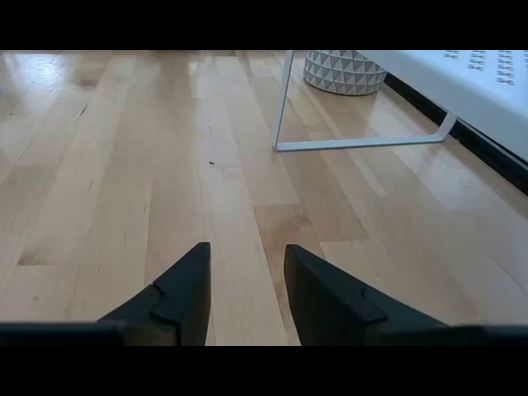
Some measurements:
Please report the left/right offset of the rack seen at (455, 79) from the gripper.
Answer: right: 0.087 m
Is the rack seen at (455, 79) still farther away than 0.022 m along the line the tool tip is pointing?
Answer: yes
